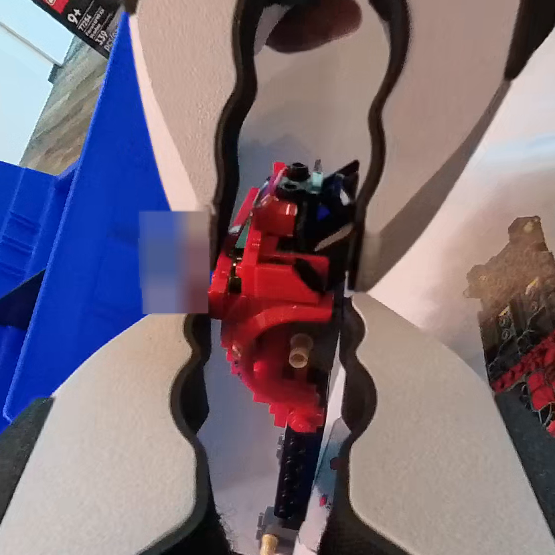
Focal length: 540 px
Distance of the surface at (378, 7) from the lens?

Close to 5 inches.

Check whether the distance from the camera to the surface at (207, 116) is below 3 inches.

No

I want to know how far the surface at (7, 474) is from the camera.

Roughly 3 inches.

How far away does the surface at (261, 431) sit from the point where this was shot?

10 inches from the camera.

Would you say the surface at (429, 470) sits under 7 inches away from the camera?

Yes

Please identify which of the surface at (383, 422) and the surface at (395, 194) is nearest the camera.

The surface at (383, 422) is closer to the camera.

